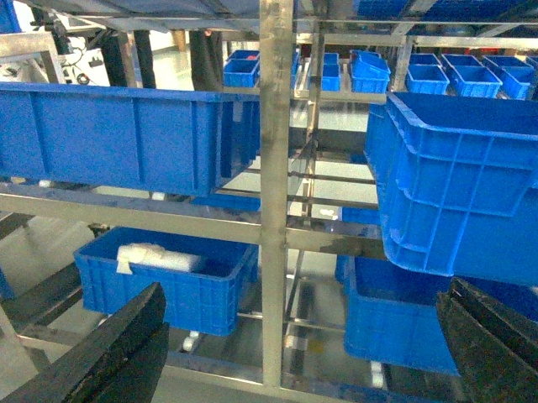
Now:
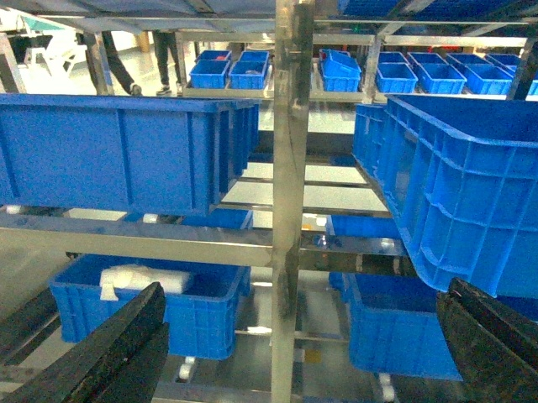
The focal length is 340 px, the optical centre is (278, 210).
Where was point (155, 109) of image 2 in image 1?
[165, 98]
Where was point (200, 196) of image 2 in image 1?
[202, 178]
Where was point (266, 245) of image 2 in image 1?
[256, 223]
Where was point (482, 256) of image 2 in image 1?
[439, 236]
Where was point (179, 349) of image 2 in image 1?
[185, 324]
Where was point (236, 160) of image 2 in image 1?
[242, 150]
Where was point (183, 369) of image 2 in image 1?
[187, 342]
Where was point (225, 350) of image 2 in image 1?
[227, 327]
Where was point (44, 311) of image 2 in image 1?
[72, 279]
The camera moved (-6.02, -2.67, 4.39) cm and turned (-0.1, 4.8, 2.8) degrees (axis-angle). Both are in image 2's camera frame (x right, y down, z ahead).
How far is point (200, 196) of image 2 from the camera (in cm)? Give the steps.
Same point in image 1: (202, 178)
Lens distortion: small
Without the rotation = (202, 178) rotated by (0.1, -4.8, -2.8) degrees = (170, 181)
Shift in x = 170 − 200 = -30 px
Pixels from centre = 170 − 278 = -108 px
Depth = (focal length × move right − pixels from centre × move ahead) / shift = (340 × (-6.02) − (-108) × 4.39) / (-30) = (-2046.8 − (-474.12)) / (-30) = -1572.68 / (-30) = 52.4 cm
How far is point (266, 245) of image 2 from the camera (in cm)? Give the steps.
Same point in image 1: (256, 223)
Lens distortion: small
Without the rotation = (256, 223) rotated by (0.1, -4.8, -2.8) degrees = (228, 224)
Shift in x = 228 − 266 = -38 px
Pixels from centre = 228 − 278 = -50 px
Depth = (focal length × move right − pixels from centre × move ahead) / shift = (340 × (-6.02) − (-50) × 4.39) / (-38) = (-2046.8 − (-219.5)) / (-38) = -1827.3 / (-38) = 48.1 cm
